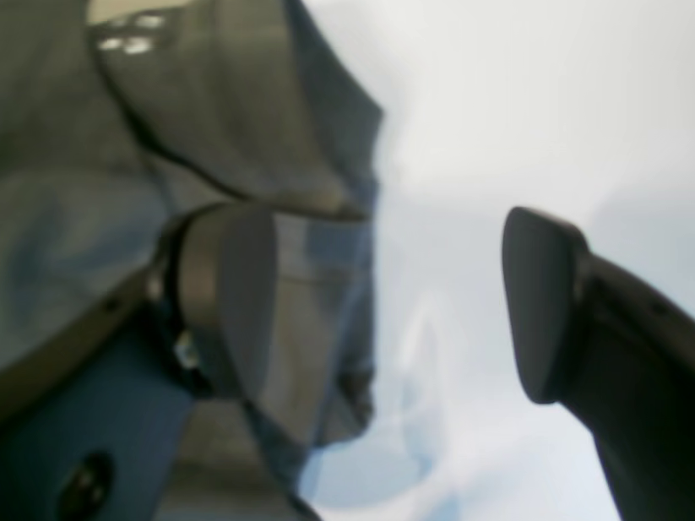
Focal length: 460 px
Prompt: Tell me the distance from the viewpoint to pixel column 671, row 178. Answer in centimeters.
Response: The camera is 18 cm from pixel column 671, row 178.

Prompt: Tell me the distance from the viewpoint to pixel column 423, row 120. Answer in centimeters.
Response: The camera is 17 cm from pixel column 423, row 120.

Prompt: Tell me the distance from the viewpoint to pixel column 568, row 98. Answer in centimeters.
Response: The camera is 17 cm from pixel column 568, row 98.

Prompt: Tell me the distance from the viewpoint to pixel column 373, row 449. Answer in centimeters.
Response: The camera is 19 cm from pixel column 373, row 449.

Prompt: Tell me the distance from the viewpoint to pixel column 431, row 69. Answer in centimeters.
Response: The camera is 17 cm from pixel column 431, row 69.

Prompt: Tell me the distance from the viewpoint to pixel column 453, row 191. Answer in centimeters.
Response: The camera is 18 cm from pixel column 453, row 191.

